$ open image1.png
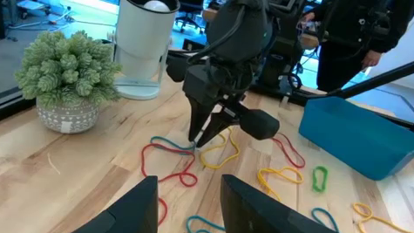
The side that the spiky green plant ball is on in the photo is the left.
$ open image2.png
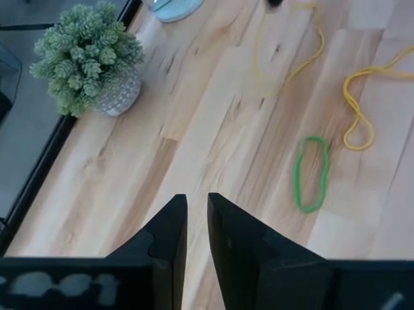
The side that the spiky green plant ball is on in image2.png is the left.
